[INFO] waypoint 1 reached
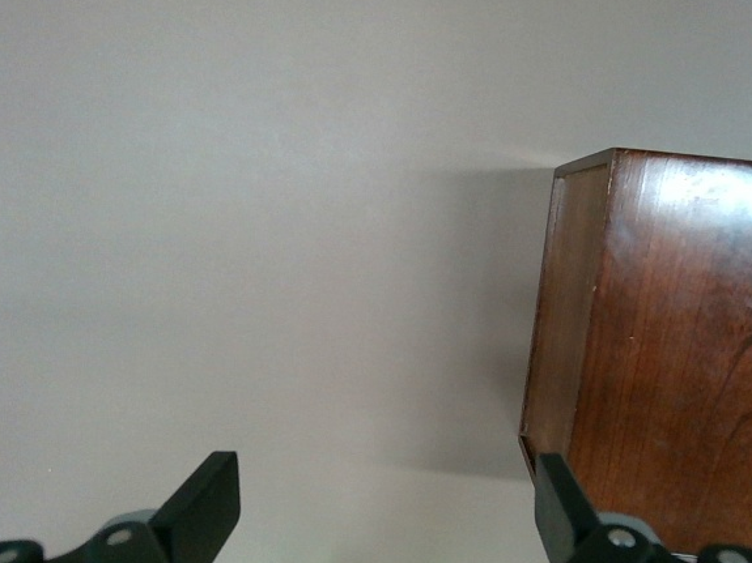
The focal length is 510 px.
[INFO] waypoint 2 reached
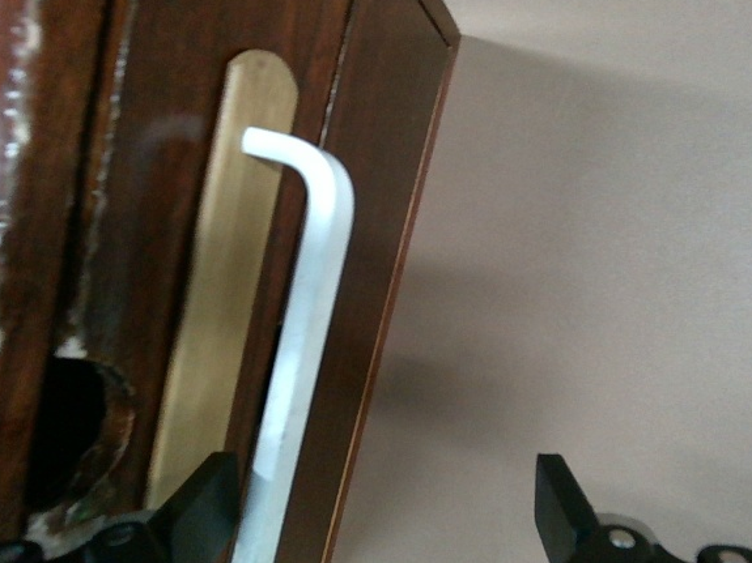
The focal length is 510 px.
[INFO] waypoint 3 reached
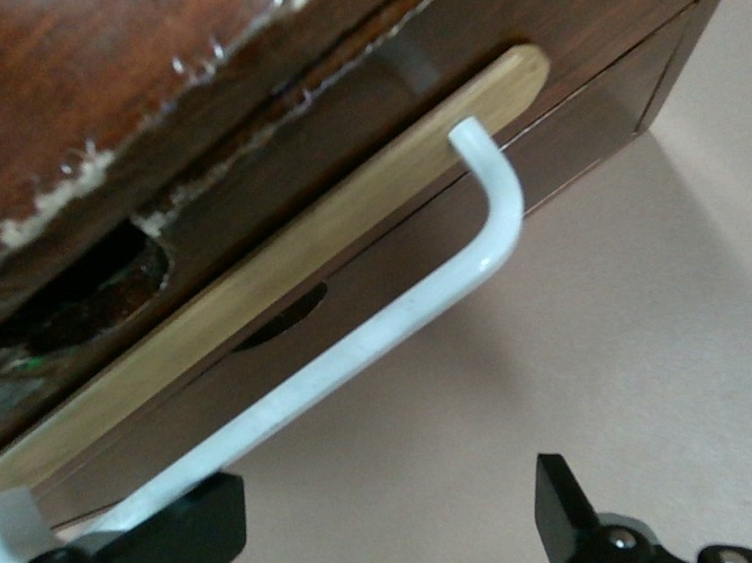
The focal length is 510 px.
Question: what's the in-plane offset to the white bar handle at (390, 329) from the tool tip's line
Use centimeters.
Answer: right: 0.4 and up: 5.7

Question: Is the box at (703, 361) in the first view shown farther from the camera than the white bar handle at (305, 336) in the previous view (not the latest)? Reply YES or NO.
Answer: YES

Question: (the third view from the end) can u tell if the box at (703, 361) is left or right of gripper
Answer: right

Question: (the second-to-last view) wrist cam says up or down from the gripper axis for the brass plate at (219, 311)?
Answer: up

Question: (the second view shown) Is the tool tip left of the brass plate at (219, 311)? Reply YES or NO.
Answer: NO

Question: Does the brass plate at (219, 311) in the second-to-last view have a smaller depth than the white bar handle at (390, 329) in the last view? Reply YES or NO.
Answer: NO

